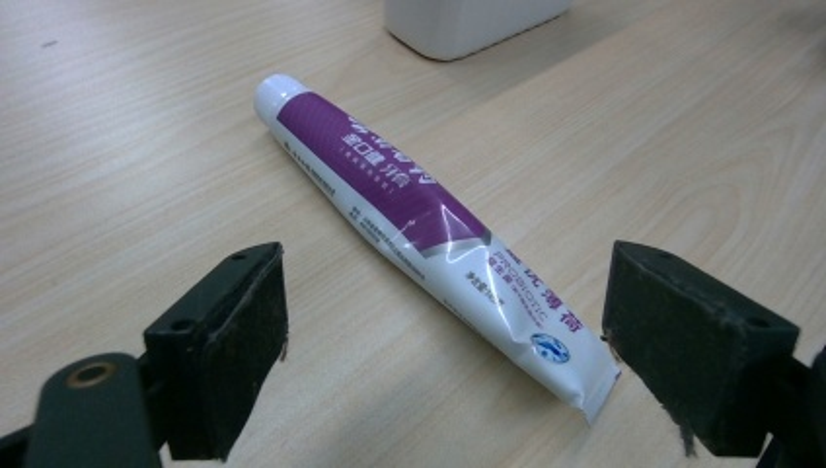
Operator: How far should the jaws open to grab the toothpaste tube seen at (408,217)? Roughly is fine.
Robot: About 32 mm.
Operator: wondering how long the toothpaste tube seen at (408,217) is
Roughly is fine.
Robot: About 194 mm.
Operator: Camera-to-toothpaste tube seen at (408,217) range? Roughly is fine.
Robot: About 164 mm.
